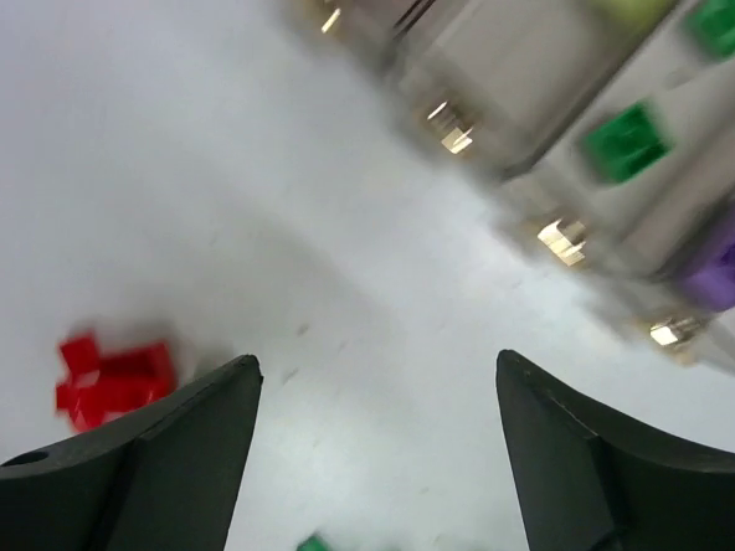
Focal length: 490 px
the purple brick at (733, 259) approach depth from the gripper tips (cm) = 11
the green brick at (628, 143) along-axis offset from the jaw tips (cm) = 15
the green brick at (628, 143) side relative to gripper (left/right) = right
the purple brick at (733, 259) left or right of hand = right
